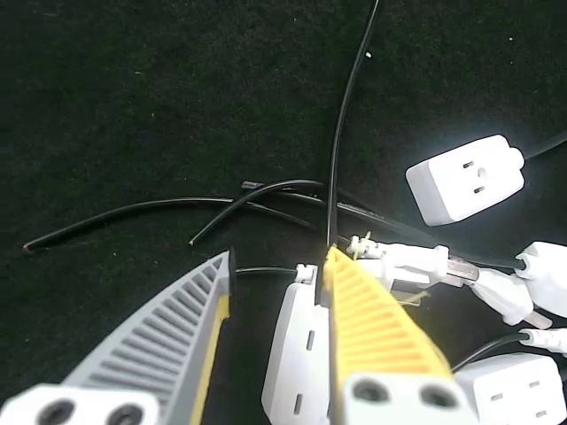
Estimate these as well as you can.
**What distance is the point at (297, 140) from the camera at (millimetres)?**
I'd say 180 millimetres.

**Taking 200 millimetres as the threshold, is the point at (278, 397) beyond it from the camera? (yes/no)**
No.

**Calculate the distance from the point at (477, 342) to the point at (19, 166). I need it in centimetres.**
Roughly 20.3 centimetres in a straight line.

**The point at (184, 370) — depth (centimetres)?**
I'd say 8.2 centimetres.

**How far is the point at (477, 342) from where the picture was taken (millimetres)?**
It's roughly 182 millimetres from the lens.

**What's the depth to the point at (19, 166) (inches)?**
It's 5.9 inches away.

